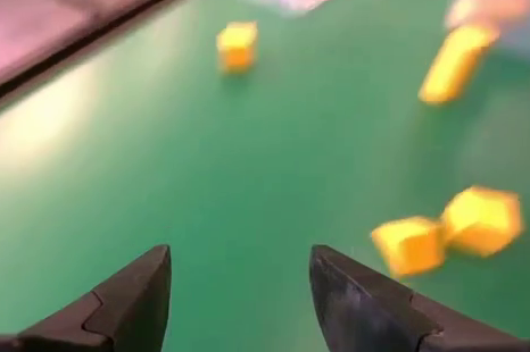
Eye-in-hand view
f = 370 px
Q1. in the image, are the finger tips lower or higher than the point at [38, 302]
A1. Higher.

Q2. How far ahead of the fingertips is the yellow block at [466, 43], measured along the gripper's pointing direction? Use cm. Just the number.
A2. 24.2

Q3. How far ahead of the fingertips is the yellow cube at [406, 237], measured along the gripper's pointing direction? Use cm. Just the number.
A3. 12.9

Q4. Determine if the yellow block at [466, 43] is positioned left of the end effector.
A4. No.

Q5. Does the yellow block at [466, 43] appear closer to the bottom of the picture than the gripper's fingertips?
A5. No.

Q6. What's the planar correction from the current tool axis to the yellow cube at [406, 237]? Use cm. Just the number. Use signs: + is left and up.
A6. [-12.2, -5.4]

